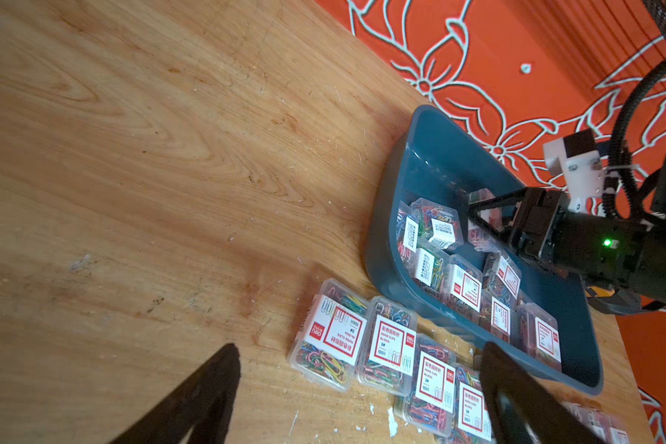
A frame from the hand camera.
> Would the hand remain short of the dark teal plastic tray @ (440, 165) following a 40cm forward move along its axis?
no
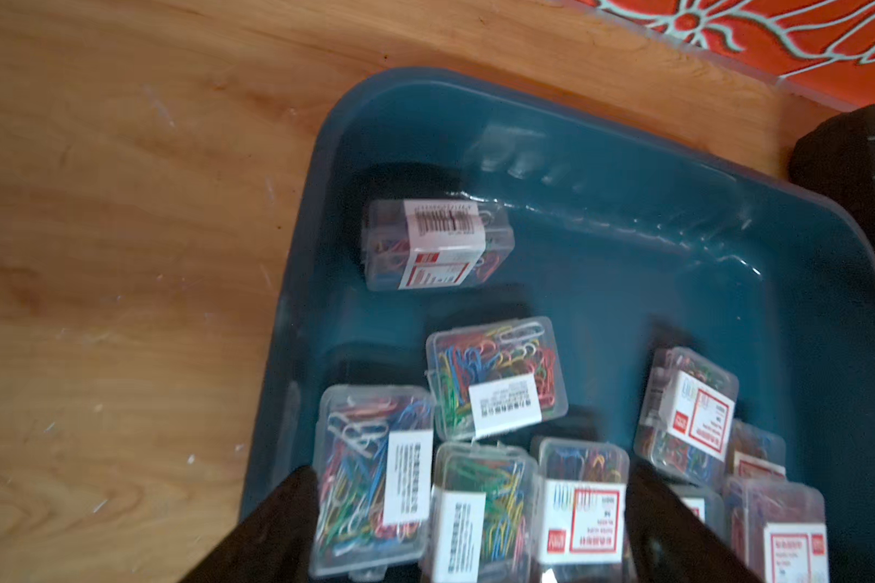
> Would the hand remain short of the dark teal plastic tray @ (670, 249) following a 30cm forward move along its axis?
no
